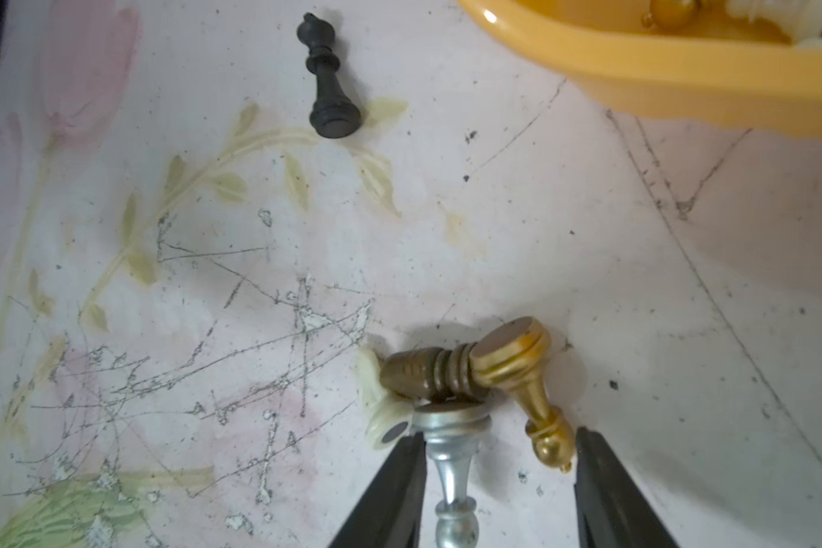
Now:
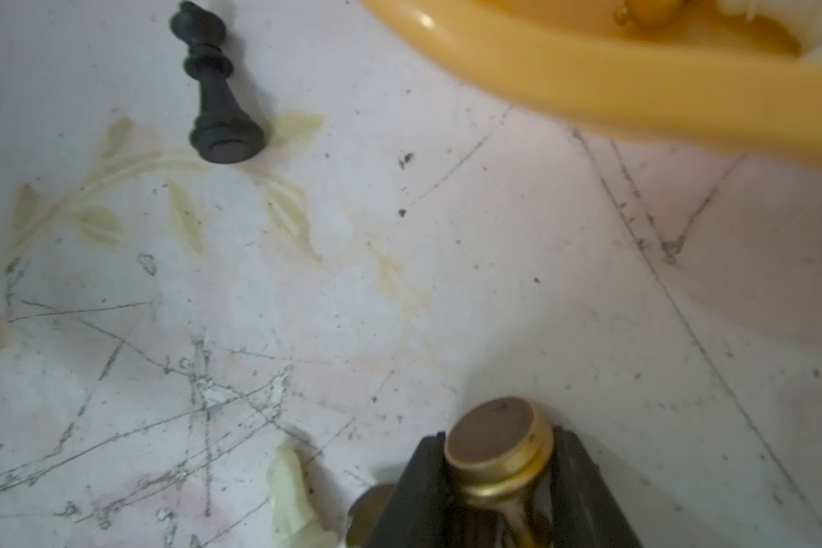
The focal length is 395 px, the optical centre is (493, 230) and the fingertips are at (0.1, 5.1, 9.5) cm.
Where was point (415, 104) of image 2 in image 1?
[480, 92]
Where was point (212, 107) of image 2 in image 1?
[325, 94]
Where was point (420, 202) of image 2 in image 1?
[481, 170]
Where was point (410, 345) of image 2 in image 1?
[468, 283]
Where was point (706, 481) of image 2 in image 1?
[706, 398]
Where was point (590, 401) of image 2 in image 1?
[612, 331]
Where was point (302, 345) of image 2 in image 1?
[382, 282]
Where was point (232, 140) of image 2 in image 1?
[340, 118]
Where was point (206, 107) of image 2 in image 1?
[321, 93]
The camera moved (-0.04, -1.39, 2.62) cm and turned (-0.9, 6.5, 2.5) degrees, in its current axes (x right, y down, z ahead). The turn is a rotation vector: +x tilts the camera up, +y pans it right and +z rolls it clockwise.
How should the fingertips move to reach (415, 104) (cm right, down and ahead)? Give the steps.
Match in image 1: (480, 92)
Lens distortion: small, but non-square pixels can throw off triangulation
Depth by eye: about 10.9 cm
Right of the camera: about -2.1 cm
Down from the camera: about -3.2 cm
Offset = (right, down, depth) - fingertips = (-2.1, -3.2, 10.9) - (0.1, 5.1, 9.5) = (-2.2, -8.3, 1.4) cm
Is that point where the fingertips would close? no
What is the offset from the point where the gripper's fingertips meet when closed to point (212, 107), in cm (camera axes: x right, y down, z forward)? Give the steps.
Match in image 1: (325, 94)
Lens distortion: small
Without the rotation = (325, 94) rotated by (0.9, -6.5, -2.5) degrees = (262, 88)
Disparity in x = 262 - 212 = 50 px
Pixels from centre = 262 - 493 = -231 px
Depth = (focal length * move right - pixels from centre * move ahead) / disparity = (395 * (-0.04) - (-231) * 2.62) / 50 = (-15.8 - (-605.22)) / 50 = 589.42 / 50 = 11.8 cm
Right of the camera: about -8.4 cm
Down from the camera: about -3.4 cm
Offset = (right, down, depth) - fingertips = (-8.4, -3.4, 11.8) - (0.1, 5.1, 9.5) = (-8.5, -8.5, 2.3) cm
Is that point where the fingertips would close? no
